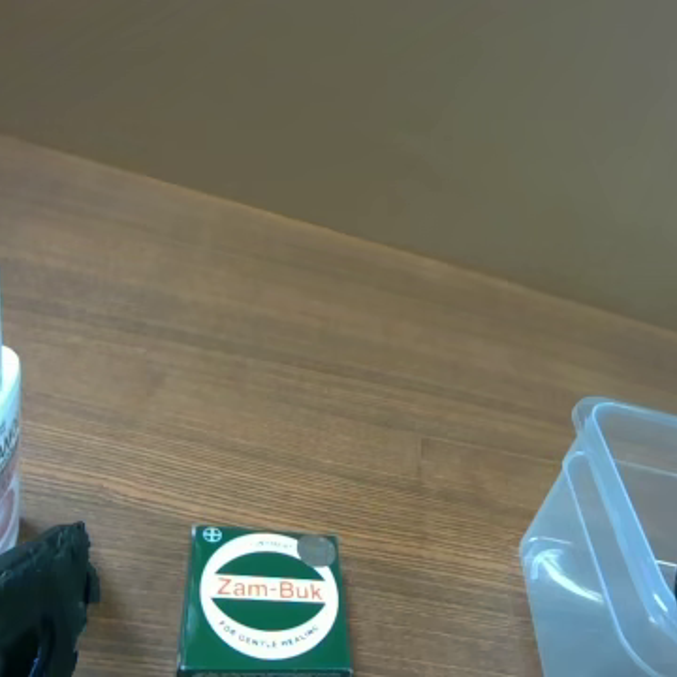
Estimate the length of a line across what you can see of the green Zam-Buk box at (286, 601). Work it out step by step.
Actual size: about 6.3 cm
Endpoints: (185, 601), (345, 601)
Size in pixels = 345 - 185 = 160 px
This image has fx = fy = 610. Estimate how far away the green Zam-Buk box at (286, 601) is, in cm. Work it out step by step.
Distance from the camera = focal length * actual size / size in pixels = 610 * 6.3 / 160 = 24.0 cm
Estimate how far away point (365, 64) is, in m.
0.527
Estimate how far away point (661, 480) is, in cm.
32.0
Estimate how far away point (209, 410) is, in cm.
35.3
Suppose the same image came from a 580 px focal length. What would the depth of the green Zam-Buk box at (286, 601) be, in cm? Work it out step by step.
Distance from the camera = focal length * actual size / size in pixels = 580 * 6.3 / 160 = 22.8 cm
